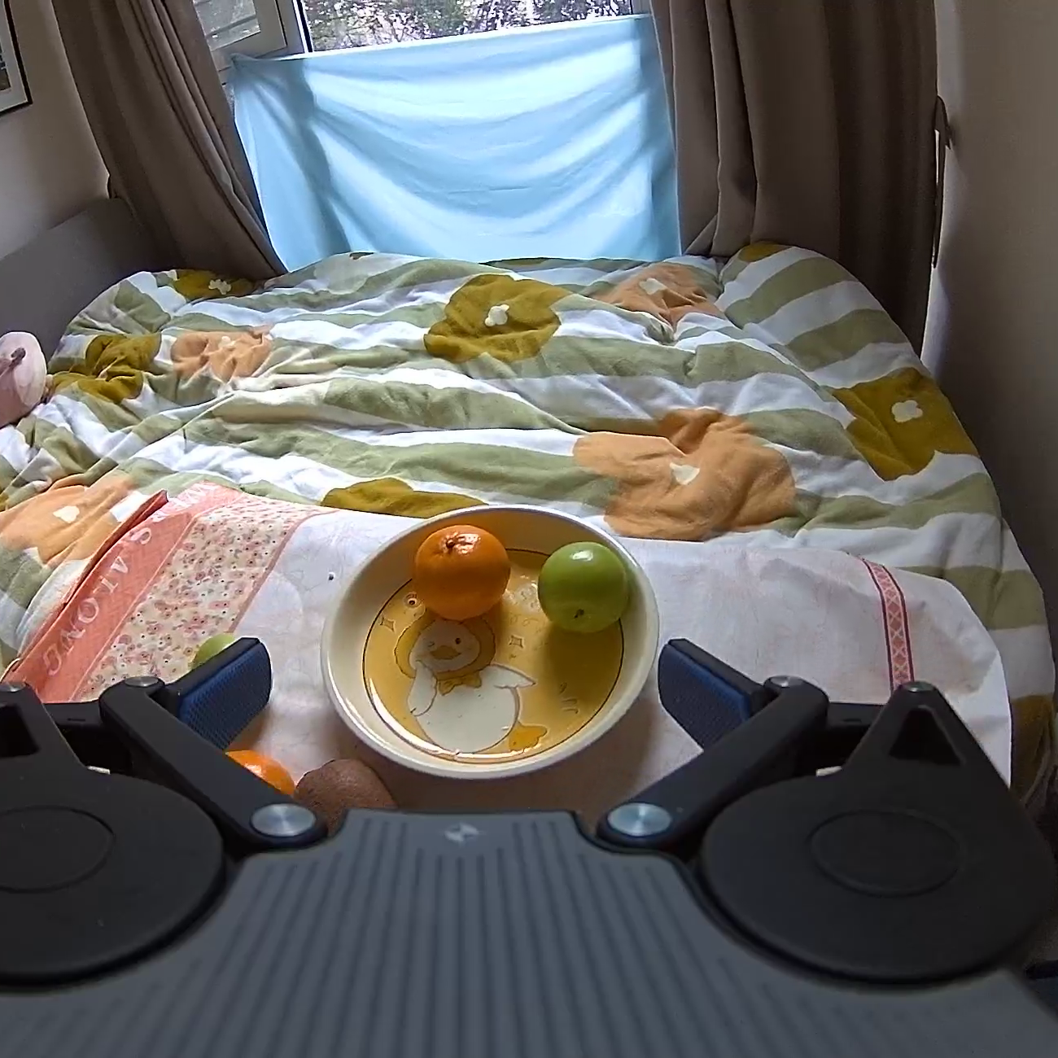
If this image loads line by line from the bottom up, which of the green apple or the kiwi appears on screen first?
The kiwi

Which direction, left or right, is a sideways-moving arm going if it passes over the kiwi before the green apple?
Right

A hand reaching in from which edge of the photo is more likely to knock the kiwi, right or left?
Left

